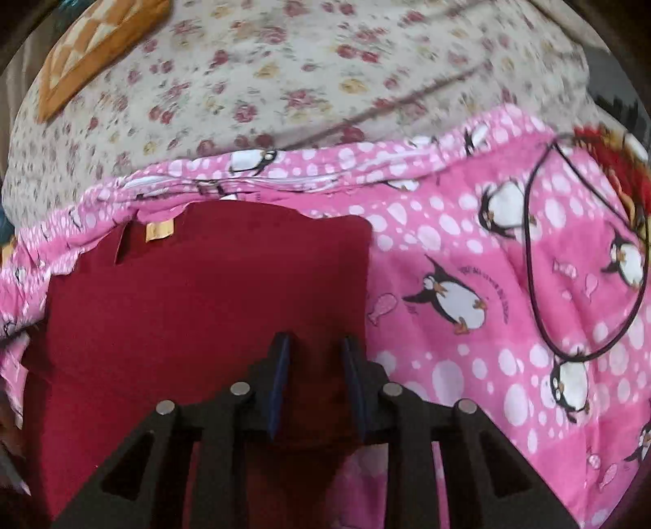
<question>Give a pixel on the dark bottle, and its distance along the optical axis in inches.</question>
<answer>Not in frame.</answer>
<question>What's the z-distance of the pink blanket at 488,305 from the camera? Answer in inches. Leave out the unit.</question>
<answer>5.0</answer>
<question>Can you see a floral bedsheet? (yes/no)</question>
<answer>Yes.</answer>
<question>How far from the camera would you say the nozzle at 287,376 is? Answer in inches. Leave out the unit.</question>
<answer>Nozzle not found.</answer>
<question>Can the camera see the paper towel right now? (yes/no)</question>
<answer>No.</answer>
